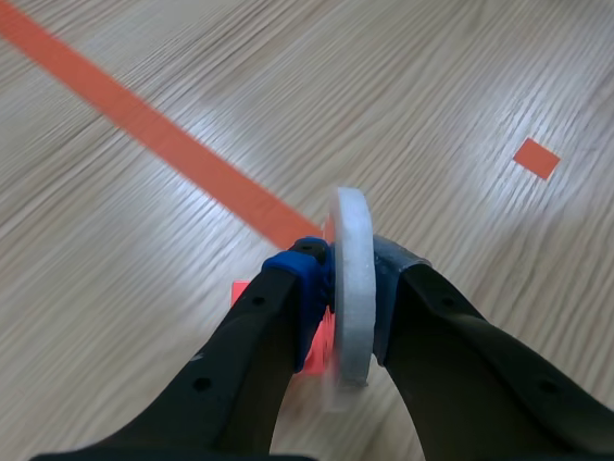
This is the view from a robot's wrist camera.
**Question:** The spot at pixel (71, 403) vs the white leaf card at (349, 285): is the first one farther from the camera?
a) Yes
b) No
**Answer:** a

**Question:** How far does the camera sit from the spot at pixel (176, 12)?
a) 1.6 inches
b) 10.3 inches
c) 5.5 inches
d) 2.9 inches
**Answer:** b

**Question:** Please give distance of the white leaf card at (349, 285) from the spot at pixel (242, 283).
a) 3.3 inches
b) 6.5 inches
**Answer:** a

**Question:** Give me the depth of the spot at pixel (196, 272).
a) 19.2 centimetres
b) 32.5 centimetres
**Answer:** a

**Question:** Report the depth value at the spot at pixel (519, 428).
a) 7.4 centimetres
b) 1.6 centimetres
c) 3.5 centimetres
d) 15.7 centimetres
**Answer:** a

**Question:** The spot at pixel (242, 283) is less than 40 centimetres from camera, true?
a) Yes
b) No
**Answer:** a

